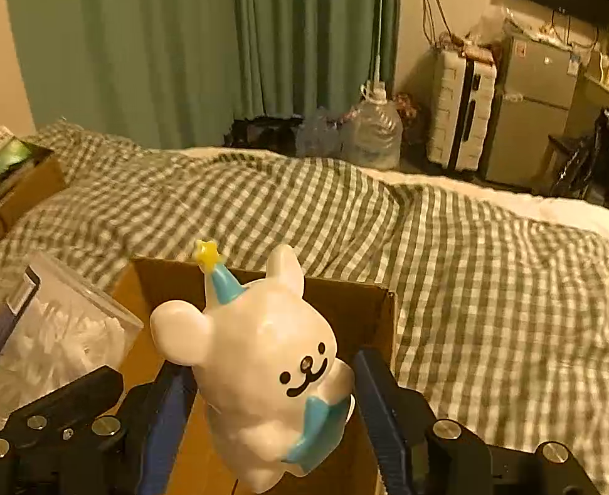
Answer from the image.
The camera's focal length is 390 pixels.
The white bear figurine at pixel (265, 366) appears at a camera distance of 10 cm.
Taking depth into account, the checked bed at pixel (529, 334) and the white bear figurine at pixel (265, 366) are 33 cm apart.
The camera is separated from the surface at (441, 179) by 68 cm.
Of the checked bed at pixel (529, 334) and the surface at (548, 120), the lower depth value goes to the checked bed at pixel (529, 334).
